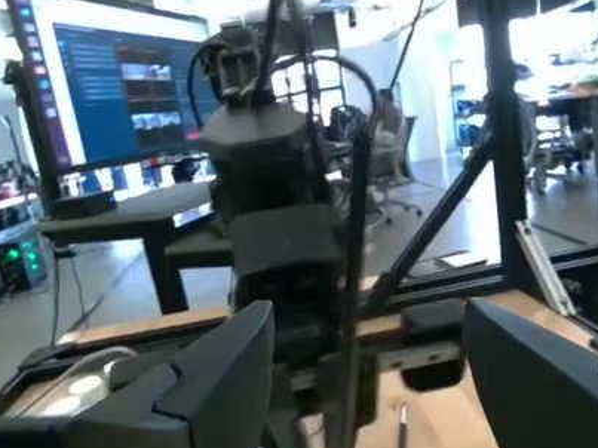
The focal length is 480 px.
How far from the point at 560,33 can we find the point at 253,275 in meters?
6.031

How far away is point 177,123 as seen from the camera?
146.8cm

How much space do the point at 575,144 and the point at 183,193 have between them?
4.690 meters

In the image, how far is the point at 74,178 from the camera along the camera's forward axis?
122.9 centimetres

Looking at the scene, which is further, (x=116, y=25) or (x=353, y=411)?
(x=116, y=25)

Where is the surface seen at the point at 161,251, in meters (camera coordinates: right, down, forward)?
(-0.328, 0.066, 1.160)

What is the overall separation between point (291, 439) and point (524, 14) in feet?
20.100

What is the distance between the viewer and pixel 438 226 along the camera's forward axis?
0.705m

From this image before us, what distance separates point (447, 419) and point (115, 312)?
10.271 feet

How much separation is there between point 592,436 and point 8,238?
5164 mm

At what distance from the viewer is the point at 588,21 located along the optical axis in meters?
4.988

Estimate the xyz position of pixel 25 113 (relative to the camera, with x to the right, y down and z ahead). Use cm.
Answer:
(-60.7, -24.6, 109.6)

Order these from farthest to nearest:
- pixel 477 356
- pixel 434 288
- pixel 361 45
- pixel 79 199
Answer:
pixel 361 45, pixel 79 199, pixel 434 288, pixel 477 356

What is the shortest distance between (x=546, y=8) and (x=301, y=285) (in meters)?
6.156

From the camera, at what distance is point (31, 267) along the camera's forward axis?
4.501 meters

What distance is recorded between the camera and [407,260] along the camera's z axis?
72.2cm

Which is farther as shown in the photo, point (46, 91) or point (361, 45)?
point (361, 45)

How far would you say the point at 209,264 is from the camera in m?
1.095

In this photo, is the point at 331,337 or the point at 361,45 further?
the point at 361,45

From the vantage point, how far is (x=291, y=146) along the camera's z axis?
0.863 feet

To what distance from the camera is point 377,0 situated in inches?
208.78

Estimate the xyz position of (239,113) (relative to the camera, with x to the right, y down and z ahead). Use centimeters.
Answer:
(-3.5, -6.6, 29.3)

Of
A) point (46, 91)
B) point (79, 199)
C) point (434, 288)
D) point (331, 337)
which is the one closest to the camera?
point (331, 337)
